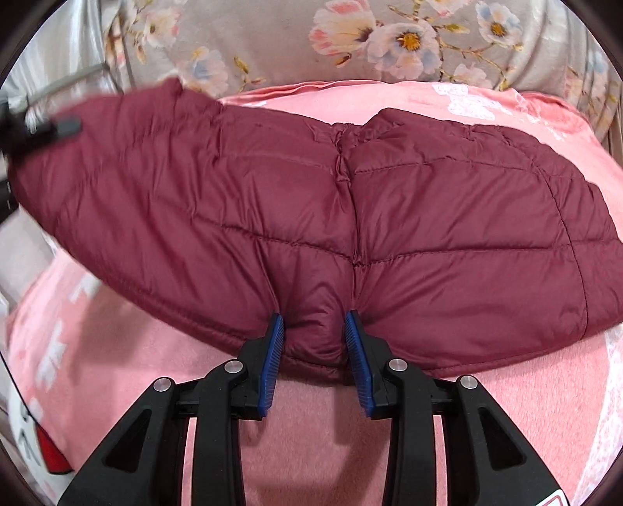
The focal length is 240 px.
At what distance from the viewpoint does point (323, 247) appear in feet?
0.404

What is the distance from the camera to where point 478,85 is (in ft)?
1.455

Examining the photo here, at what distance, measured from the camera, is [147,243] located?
0.394 feet

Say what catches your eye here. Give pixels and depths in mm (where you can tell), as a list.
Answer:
- jacket (447, 233): 112 mm
- pink blanket (311, 428)
- floral cloth (389, 35)

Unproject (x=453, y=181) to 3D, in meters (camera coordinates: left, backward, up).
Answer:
(-0.084, -0.122, 0.048)

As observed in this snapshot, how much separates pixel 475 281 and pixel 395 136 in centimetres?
12.6

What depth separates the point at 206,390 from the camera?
6.2 centimetres

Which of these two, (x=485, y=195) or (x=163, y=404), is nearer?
(x=163, y=404)

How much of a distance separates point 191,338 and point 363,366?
11.5cm

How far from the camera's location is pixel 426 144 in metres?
0.145

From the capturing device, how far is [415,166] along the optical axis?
137 mm

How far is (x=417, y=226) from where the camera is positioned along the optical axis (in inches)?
4.64

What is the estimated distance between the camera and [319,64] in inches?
19.51

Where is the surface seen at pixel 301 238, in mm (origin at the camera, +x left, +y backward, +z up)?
(6, -124, 12)

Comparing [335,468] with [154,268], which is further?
[154,268]

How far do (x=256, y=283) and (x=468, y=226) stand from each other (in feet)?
0.385

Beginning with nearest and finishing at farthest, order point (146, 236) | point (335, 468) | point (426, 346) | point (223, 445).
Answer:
1. point (223, 445)
2. point (335, 468)
3. point (426, 346)
4. point (146, 236)

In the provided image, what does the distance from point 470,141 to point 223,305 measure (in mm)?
217
